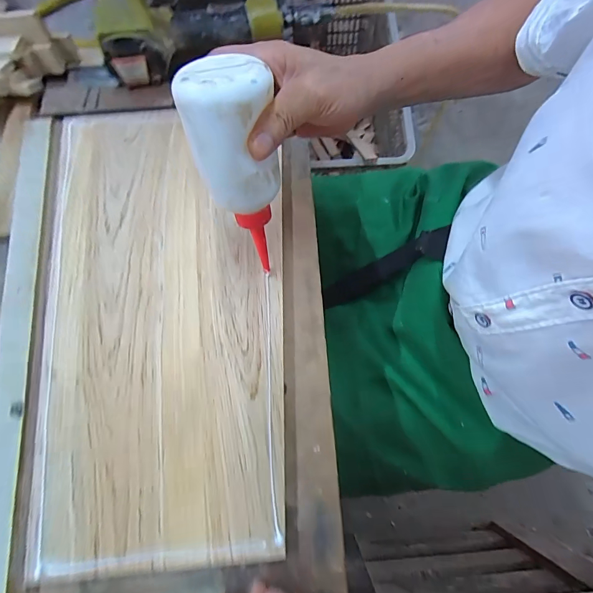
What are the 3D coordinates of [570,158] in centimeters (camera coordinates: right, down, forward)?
(15.0, -7.6, 19.2)

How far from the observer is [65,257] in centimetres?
36.7

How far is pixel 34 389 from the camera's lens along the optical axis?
334mm

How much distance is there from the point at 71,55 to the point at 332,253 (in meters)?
0.38

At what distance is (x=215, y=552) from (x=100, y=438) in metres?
0.13

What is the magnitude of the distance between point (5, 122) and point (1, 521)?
392 millimetres

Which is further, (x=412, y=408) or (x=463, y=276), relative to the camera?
(x=412, y=408)

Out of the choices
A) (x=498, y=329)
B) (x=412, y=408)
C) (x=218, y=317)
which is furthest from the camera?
(x=412, y=408)

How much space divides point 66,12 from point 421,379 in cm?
61.8

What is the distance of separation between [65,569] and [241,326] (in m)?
0.22

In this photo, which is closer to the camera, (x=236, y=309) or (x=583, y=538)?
(x=236, y=309)

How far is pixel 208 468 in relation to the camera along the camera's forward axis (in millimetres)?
313

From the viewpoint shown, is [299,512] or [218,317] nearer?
[299,512]

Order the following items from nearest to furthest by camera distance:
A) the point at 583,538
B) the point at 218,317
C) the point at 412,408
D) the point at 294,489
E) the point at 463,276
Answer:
the point at 463,276, the point at 294,489, the point at 218,317, the point at 412,408, the point at 583,538

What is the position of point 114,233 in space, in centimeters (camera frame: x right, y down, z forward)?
(-18.0, -6.4, 37.1)

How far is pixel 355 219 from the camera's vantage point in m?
0.43

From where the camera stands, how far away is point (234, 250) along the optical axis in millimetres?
363

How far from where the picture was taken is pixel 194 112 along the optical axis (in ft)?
0.69

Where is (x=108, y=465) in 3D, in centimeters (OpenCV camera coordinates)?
(-15.2, 13.6, 31.7)

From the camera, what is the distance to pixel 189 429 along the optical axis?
32.0cm

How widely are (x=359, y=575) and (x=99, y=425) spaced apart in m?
0.61

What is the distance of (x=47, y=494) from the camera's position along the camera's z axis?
315mm

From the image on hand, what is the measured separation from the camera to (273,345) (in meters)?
0.34
